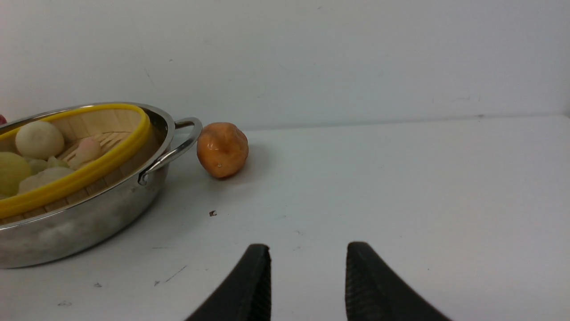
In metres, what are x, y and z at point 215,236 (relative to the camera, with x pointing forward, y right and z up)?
(0.392, -0.076, -0.066)

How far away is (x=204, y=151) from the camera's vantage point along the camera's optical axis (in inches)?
17.65

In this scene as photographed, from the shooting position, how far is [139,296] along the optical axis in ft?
1.11

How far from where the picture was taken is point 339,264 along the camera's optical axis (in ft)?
1.13

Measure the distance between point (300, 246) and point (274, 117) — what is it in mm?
258

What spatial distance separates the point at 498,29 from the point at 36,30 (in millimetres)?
589

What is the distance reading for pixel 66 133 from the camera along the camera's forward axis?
1.661 ft

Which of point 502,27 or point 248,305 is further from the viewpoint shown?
point 502,27

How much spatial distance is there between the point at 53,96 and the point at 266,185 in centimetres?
37.0

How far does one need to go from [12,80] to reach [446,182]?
0.61 meters

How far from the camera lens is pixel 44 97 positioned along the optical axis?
0.60 metres

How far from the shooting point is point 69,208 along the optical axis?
33.5 cm

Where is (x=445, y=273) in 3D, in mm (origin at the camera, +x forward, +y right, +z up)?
(324, 121, -85)

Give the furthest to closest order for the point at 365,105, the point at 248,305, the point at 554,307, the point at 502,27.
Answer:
the point at 365,105
the point at 502,27
the point at 554,307
the point at 248,305

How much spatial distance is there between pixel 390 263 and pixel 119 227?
25.8cm

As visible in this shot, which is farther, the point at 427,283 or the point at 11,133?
the point at 11,133

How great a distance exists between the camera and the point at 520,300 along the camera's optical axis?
0.971ft

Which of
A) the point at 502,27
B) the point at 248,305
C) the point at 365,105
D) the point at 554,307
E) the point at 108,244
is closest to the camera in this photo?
the point at 248,305

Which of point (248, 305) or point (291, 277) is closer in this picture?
point (248, 305)

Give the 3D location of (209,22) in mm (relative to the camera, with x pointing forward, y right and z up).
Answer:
(511, -106, 183)

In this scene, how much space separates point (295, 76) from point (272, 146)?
98 millimetres

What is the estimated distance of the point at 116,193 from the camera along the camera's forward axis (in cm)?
36.2

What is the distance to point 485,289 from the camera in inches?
12.12
